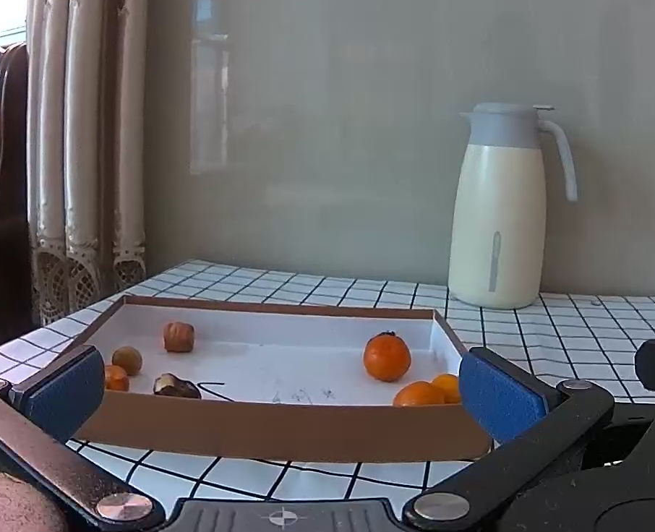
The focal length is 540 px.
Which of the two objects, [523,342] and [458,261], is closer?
[523,342]

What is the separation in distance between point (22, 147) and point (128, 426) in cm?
72.6

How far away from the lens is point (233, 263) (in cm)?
93.0

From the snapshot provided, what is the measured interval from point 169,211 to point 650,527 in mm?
952

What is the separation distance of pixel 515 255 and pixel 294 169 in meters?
0.38

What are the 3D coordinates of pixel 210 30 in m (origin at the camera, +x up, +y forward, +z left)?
(0.406, 0.858, 0.200)

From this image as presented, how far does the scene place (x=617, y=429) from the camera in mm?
87

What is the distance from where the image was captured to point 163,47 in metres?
0.88

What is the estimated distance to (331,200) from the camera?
0.87 m

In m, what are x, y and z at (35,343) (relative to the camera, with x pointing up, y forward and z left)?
(-0.088, 0.511, 0.308)

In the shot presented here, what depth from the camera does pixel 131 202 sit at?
876 mm

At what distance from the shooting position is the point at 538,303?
0.74 metres

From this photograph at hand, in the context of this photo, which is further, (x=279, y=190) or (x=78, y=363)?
(x=279, y=190)

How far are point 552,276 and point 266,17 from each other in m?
0.63

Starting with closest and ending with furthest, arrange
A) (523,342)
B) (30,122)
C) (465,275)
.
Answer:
(523,342) < (465,275) < (30,122)

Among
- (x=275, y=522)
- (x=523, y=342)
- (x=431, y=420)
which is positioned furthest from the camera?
(x=523, y=342)

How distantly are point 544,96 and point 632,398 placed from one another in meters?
0.50

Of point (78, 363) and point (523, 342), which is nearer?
point (78, 363)

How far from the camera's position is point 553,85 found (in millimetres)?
753

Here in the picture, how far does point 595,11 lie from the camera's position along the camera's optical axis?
71.0 centimetres

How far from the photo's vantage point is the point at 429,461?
14.70 inches

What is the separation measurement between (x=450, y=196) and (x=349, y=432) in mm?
543

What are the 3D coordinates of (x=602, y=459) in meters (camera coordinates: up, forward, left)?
(-0.037, 0.088, -0.052)
